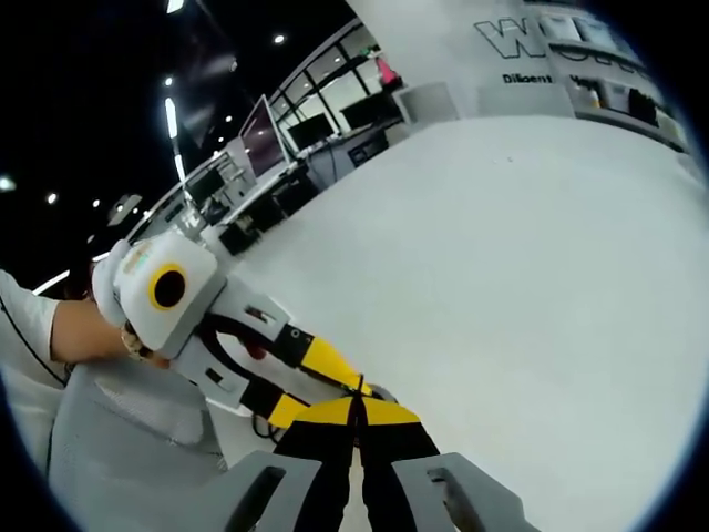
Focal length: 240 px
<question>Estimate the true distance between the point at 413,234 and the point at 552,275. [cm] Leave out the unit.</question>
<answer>17.1</answer>
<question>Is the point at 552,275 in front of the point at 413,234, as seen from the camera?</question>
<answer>yes</answer>
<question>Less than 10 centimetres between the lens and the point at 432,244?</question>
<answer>no</answer>
